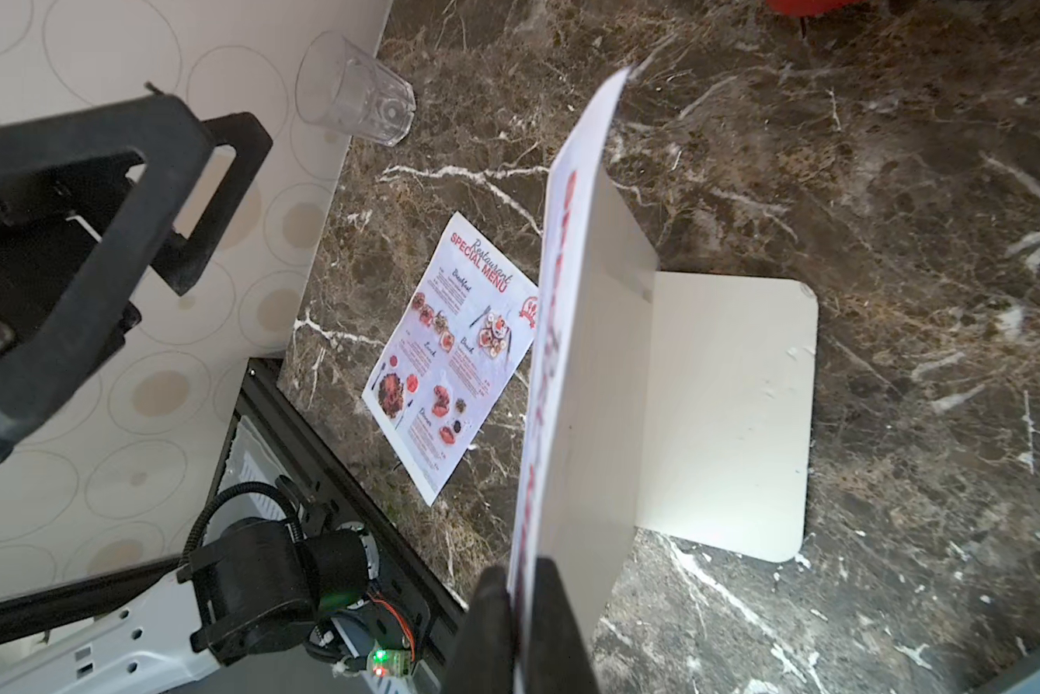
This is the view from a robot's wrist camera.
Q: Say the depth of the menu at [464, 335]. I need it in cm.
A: 46
